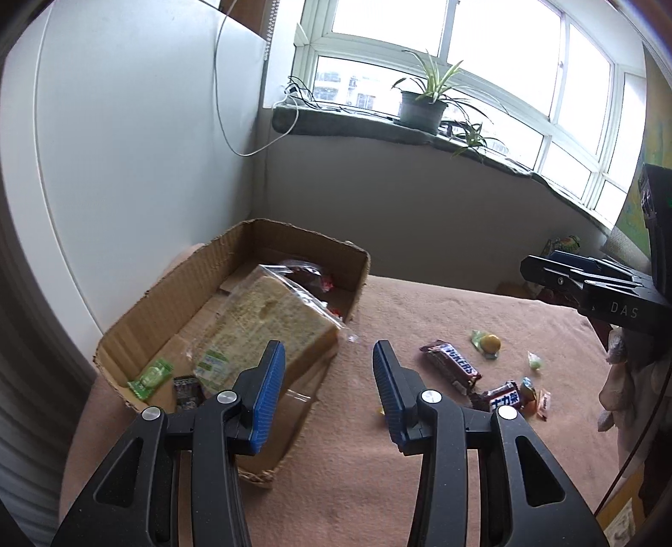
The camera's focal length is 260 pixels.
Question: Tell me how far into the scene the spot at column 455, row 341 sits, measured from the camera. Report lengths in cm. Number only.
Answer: 29.7

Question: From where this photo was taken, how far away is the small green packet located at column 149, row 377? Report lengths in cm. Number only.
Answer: 17.6

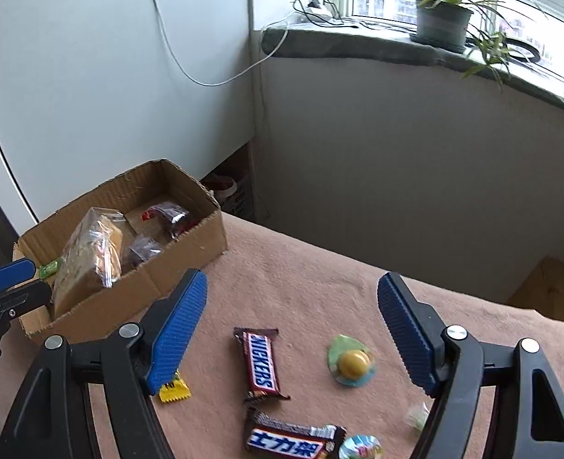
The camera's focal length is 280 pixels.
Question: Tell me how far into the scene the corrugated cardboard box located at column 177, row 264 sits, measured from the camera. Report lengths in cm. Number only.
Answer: 27.3

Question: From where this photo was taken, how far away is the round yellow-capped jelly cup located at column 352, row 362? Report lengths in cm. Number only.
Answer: 21.6

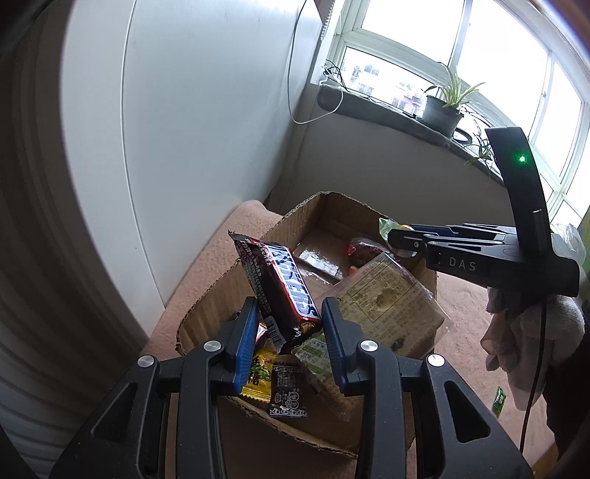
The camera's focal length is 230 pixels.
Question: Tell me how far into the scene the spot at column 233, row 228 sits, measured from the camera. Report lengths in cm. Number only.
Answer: 29.8

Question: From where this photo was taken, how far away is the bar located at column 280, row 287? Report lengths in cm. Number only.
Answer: 11.2

